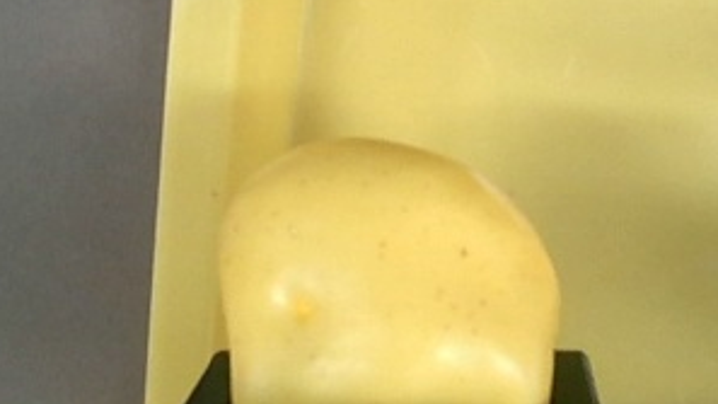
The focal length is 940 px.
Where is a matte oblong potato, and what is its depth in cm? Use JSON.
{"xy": [390, 347], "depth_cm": 12.0}
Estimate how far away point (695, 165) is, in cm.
22.9
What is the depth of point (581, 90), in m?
0.225
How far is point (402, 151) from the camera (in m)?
0.142
